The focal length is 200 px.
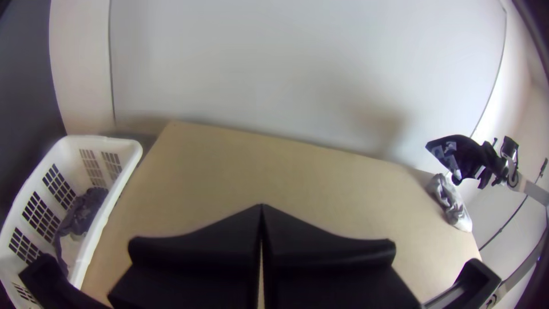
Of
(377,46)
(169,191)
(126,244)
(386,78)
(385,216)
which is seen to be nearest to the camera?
(126,244)

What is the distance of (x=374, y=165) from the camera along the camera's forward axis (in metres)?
0.61

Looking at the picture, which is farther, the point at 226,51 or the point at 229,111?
the point at 229,111

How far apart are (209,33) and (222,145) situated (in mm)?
359

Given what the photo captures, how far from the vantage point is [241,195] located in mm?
412

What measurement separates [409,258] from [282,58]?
671 millimetres

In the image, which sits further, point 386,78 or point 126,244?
point 386,78

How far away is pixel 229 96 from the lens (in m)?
0.65

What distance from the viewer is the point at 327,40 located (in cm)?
50.9

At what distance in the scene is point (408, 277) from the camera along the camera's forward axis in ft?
0.97

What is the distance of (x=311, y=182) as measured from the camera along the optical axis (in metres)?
0.48

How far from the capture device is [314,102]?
2.120ft

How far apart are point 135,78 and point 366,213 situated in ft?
2.90

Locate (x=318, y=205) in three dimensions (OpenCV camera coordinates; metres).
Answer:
(0.132, 0.107, 0.431)

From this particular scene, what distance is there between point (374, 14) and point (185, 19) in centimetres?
60.6

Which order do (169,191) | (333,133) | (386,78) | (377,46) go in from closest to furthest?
1. (169,191)
2. (377,46)
3. (386,78)
4. (333,133)

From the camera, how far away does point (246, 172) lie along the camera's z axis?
470 millimetres

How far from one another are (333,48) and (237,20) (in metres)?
0.31

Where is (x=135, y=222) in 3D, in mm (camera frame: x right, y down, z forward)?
(-235, 122, 303)

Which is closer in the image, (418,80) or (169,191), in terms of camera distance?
(169,191)

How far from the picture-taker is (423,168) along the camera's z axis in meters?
0.81

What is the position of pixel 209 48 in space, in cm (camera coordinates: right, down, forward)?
(-16.4, -34.7, 54.3)

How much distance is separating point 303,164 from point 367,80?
0.38 m
